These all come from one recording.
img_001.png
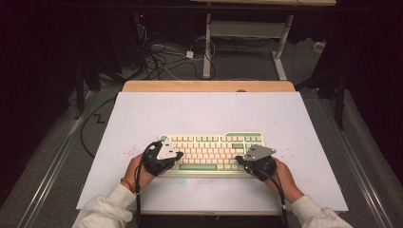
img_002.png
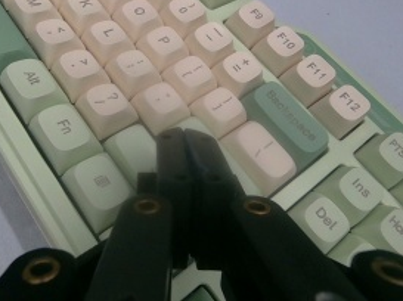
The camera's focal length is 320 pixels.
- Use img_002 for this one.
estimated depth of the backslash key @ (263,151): 12cm
